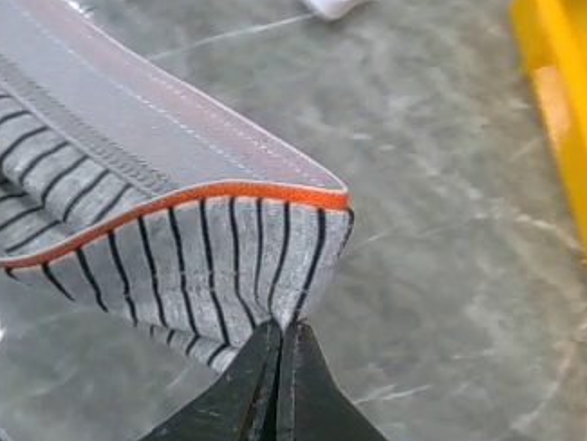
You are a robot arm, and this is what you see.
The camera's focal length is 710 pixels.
Can you tell how far pixel 475,328 is from the camera? Use a full sentence.

Seen from the camera, pixel 475,328 lies at a depth of 16.4 inches.

From where this photo was taken, how far away is pixel 430,320? Use a full sentence.

The z-distance from the camera to pixel 430,320 is 16.3 inches.

What distance is pixel 275,9 from the camera at? Use a full sentence.

Pixel 275,9 appears at a camera distance of 17.1 inches.

Range to pixel 472,112? Use a full sentence.

The depth of pixel 472,112 is 17.3 inches.

How far back from the lens is pixel 304,150? Use a full sentence.

The estimated depth of pixel 304,150 from the camera is 16.6 inches.

Tell me the distance from the viewpoint to pixel 365,358. Use a full sentence.

Pixel 365,358 is at a depth of 16.0 inches.

